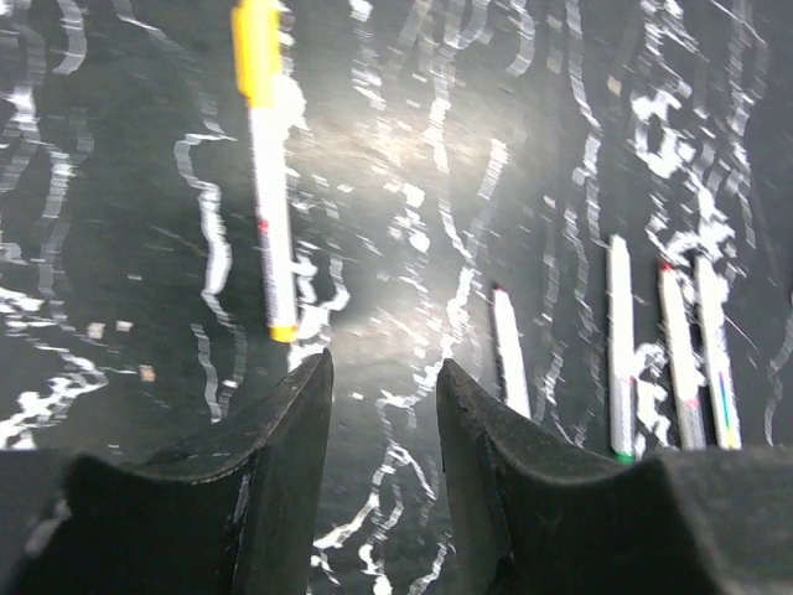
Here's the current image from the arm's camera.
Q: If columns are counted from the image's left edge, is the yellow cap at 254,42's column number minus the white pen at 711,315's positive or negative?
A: negative
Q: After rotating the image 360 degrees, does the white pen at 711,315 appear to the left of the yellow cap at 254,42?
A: no
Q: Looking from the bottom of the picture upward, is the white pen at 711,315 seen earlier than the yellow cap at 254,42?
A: yes
